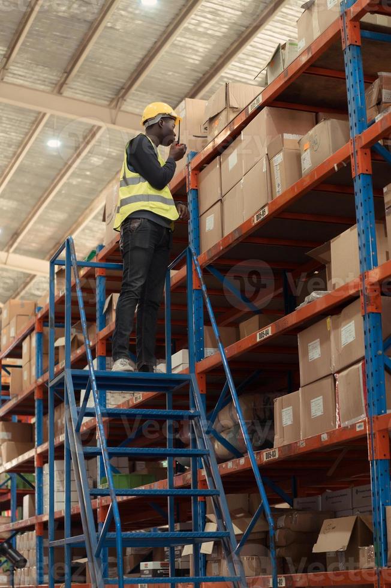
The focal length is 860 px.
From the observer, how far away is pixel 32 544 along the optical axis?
11.2m

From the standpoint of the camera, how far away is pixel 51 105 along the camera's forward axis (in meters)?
13.0

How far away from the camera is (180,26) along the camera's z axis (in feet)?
37.5

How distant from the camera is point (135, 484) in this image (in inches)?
352

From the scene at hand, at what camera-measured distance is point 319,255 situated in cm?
582

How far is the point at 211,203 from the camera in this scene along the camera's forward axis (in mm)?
6996

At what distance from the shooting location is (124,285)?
6.73m

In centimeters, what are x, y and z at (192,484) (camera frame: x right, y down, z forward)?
(-2, 148, 671)

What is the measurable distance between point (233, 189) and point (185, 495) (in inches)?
94.2

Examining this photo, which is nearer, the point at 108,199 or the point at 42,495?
the point at 108,199

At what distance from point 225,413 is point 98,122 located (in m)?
7.38

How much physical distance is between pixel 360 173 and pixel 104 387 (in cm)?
273

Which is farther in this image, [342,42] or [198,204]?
[198,204]

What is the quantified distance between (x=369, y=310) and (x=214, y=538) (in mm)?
1858

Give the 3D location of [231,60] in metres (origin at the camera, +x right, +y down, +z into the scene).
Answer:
(0.50, -3.25, 12.00)

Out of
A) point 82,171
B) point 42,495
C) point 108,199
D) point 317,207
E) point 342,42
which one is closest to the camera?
point 342,42

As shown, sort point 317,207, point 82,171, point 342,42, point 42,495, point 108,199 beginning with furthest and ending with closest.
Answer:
point 82,171 > point 42,495 > point 108,199 > point 317,207 > point 342,42

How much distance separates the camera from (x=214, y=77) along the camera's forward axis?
1239 cm

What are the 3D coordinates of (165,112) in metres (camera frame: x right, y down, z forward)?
(-0.24, -1.49, 7.05)

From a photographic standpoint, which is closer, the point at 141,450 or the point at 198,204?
the point at 141,450

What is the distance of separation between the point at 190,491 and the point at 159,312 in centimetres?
380

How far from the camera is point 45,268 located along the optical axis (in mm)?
18875

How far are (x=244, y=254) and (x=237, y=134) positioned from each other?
97cm
